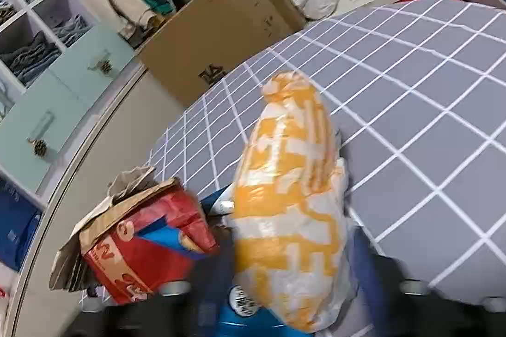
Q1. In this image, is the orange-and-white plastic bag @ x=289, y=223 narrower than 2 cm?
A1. No.

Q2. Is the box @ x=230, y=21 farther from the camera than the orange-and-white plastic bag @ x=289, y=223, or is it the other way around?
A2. box

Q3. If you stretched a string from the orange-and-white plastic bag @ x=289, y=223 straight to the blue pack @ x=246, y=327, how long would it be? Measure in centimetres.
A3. 5.3

